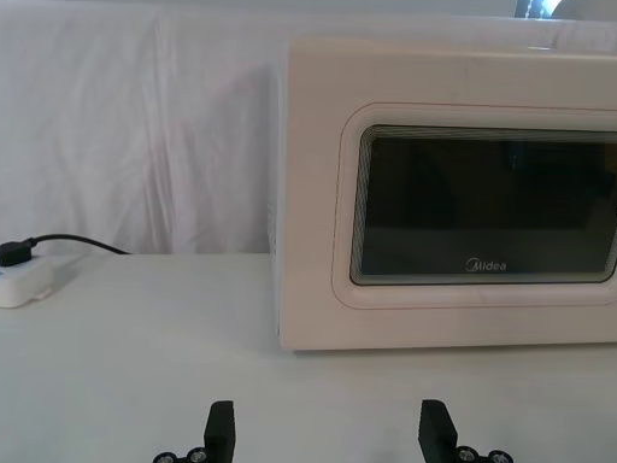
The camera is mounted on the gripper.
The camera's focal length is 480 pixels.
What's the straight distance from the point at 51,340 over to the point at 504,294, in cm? 39.4
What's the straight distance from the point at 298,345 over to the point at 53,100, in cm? 44.5
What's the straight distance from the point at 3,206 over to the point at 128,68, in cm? 25.0
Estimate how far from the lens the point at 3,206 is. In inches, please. 24.5
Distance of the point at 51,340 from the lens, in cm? 41.3
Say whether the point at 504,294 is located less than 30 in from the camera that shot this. Yes.
